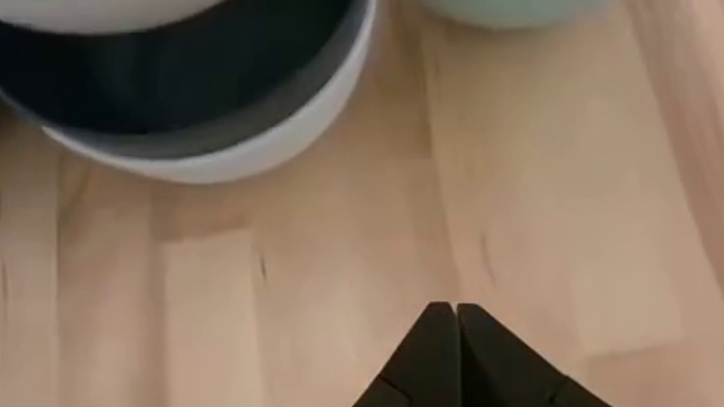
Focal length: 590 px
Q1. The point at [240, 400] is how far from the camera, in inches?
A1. 9.9

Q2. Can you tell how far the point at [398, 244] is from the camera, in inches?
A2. 10.5

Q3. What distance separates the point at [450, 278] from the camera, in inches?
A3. 10.1

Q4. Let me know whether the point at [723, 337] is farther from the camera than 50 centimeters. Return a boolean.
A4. false

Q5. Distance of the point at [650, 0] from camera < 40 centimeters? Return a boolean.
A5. true

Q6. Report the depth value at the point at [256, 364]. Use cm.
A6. 25.5

